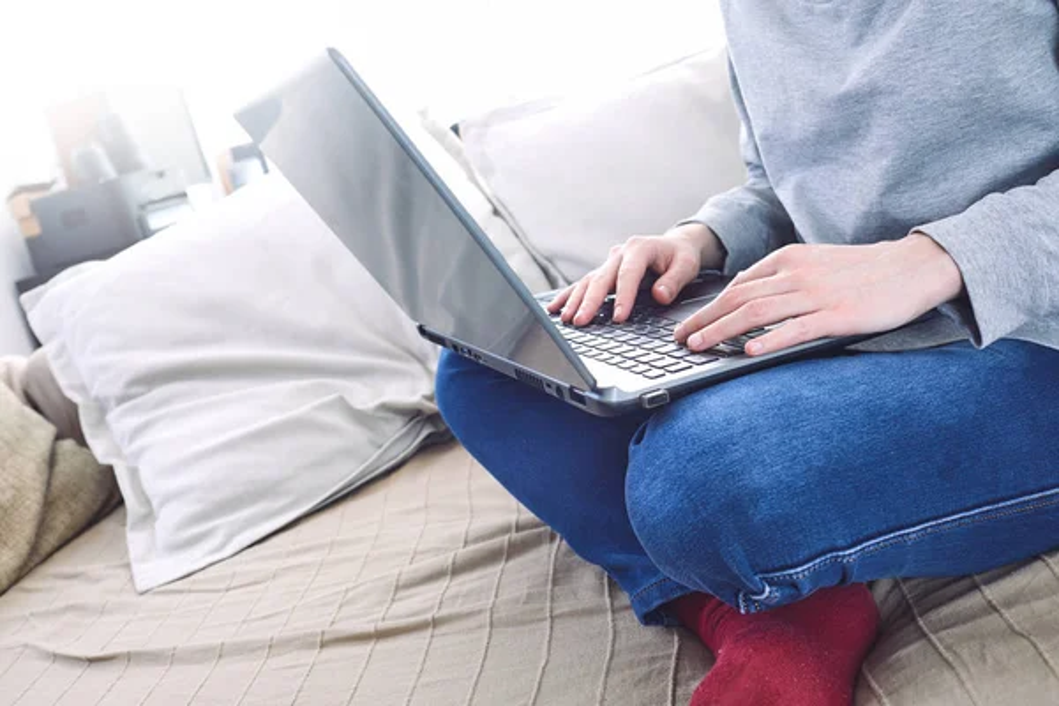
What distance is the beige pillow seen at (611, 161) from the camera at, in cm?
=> approx. 168.5 cm
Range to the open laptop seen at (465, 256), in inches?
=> approx. 36.8 in
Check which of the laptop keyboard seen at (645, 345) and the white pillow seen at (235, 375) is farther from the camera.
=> the white pillow
